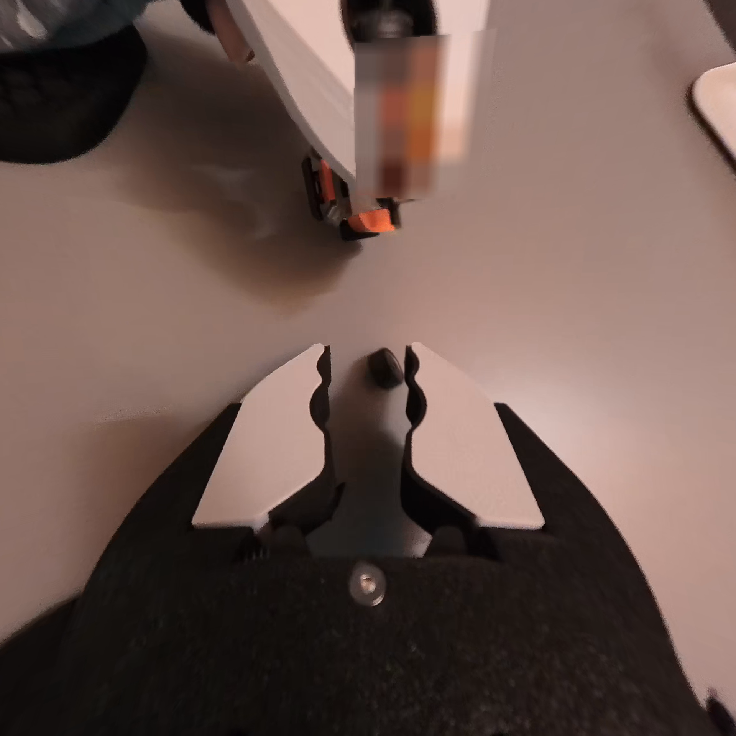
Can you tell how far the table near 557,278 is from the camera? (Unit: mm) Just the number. 183
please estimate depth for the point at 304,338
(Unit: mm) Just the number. 169
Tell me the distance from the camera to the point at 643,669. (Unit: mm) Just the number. 44
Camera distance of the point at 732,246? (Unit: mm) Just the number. 192
